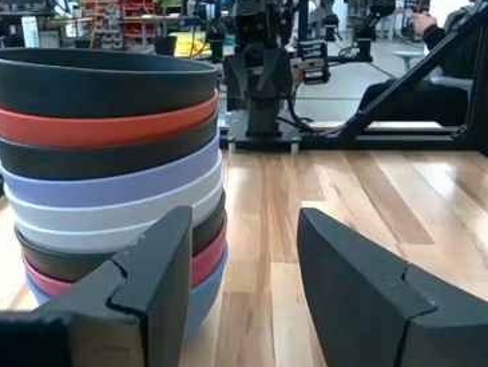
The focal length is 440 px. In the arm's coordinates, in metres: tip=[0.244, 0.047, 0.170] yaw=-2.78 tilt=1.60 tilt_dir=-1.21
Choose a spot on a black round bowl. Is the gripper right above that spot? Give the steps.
Black round bowl: pixel (47, 82)
Spot straight below the gripper: below the picture
Offset right in the picture ≈ -0.094 m
Offset up in the picture ≈ 0.122 m
Picture right, in the arm's axes = (cos(yaw), sin(yaw)) = (cos(-2.78), sin(-2.78)) = (-0.935, -0.354)
Picture up, in the arm's axes = (-sin(yaw), cos(yaw)) = (0.354, -0.935)
Move = offset right × picture right + offset up × picture up = -0.094 × (-0.935, -0.354) + 0.122 × (0.354, -0.935) = (0.131, -0.081) m
Target = tip + move = (0.244, 0.047) + (0.131, -0.081) = (0.375, -0.034) m
Distance to move = √(0.131² + (-0.081)²) = 0.154 m
Lined up (within 0.02 m)? 0.154 ≥ 0.02, so no
